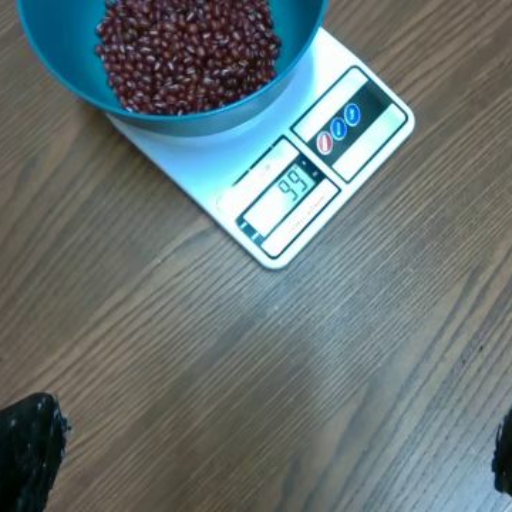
* **gripper lateral delta to the white scale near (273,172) (cm):** 1.1 to the left
* **fingertip-to-blue bowl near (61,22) distance (cm):** 27.7
* **the white scale offset from the jaw tips along pointing direction (cm):** 23.6
